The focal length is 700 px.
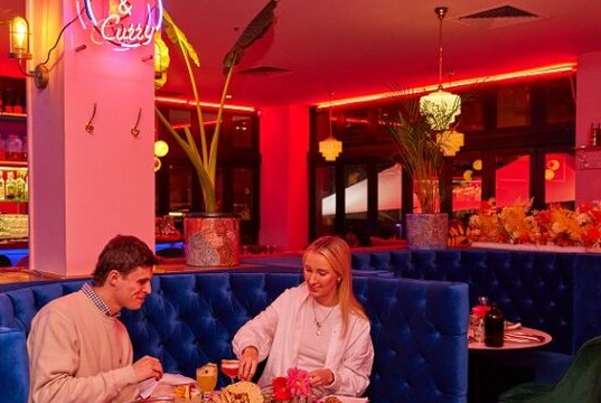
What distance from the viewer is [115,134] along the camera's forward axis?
150 inches

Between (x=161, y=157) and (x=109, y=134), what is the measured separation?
9016 millimetres

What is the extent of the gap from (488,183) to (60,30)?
833 cm

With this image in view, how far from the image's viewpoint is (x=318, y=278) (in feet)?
10.6

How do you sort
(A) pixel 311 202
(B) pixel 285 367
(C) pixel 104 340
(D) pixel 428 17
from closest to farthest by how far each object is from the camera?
1. (C) pixel 104 340
2. (B) pixel 285 367
3. (D) pixel 428 17
4. (A) pixel 311 202

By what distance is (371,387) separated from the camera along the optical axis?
3.61 meters

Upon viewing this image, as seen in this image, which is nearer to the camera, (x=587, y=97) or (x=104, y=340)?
(x=104, y=340)

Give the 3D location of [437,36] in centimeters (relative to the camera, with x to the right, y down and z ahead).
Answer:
(158, -190, 820)

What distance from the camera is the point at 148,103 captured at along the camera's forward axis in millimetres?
3945

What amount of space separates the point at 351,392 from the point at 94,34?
88.4 inches

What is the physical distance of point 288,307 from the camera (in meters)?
3.41

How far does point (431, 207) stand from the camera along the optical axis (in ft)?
19.4

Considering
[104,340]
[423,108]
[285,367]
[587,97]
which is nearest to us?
[104,340]

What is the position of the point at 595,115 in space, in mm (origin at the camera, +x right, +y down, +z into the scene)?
(3672, -1059, 8796)

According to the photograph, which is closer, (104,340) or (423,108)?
(104,340)

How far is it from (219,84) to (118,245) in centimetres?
874

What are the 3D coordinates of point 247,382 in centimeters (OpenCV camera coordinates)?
(-21, 71, 270)

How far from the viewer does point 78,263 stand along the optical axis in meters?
3.64

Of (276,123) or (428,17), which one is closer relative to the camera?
(428,17)

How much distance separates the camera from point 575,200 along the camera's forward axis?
363 inches

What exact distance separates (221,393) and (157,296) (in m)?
0.94

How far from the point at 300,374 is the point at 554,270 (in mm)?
3271

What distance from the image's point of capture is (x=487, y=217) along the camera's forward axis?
5983mm
